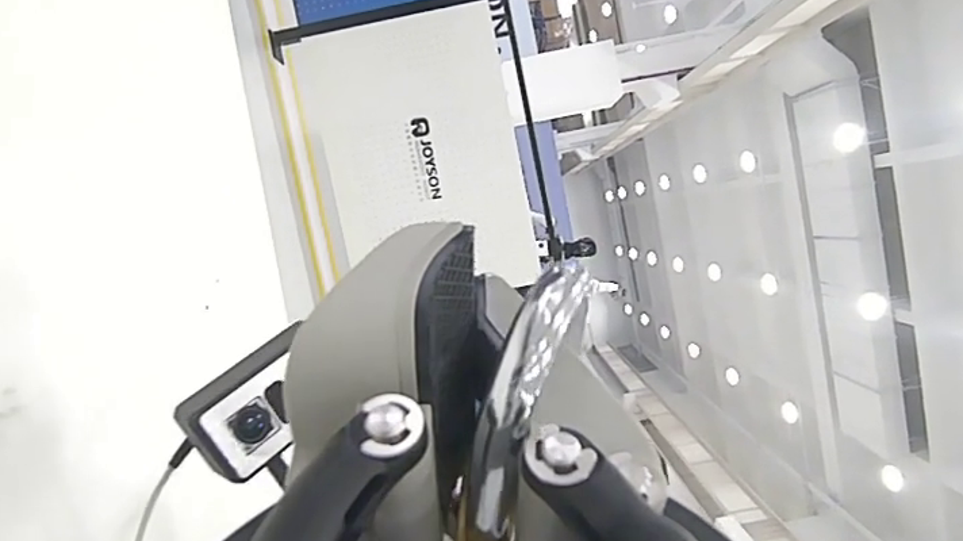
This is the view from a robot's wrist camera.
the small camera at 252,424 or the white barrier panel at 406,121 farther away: the white barrier panel
